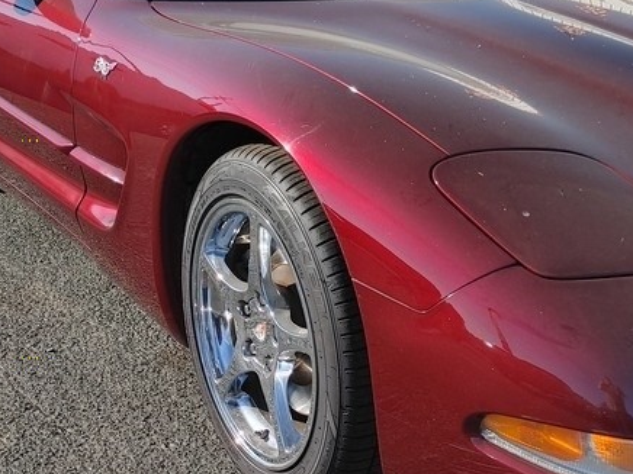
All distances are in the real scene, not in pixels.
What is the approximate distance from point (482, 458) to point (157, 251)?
1.07 meters

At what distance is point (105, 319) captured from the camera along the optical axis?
3.19m

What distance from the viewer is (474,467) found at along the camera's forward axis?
5.57ft

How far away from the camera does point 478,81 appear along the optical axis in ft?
7.04

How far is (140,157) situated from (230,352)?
0.48 meters

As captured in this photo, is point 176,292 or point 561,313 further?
point 176,292

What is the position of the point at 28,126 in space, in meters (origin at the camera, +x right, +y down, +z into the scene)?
(-0.76, -0.30, 3.08)

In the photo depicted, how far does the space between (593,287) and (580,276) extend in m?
0.03

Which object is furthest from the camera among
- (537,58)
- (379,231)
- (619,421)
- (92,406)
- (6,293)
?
(6,293)

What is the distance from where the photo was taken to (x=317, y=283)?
194 cm

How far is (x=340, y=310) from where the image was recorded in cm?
190

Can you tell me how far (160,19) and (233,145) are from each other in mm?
403

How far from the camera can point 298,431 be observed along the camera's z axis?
2.16 meters

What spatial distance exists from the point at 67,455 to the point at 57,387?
1.11ft

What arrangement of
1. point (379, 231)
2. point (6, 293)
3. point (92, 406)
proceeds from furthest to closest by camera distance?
point (6, 293) → point (92, 406) → point (379, 231)

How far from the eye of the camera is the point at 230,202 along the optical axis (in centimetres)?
223

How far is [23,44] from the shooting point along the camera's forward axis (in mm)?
3011

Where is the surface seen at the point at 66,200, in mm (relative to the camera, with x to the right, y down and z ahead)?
(-625, -95, 2909)

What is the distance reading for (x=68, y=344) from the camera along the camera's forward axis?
9.98 feet

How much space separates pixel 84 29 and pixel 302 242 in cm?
106

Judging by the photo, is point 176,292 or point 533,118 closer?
point 533,118

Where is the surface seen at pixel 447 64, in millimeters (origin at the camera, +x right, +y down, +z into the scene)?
(266, -351, 2216)
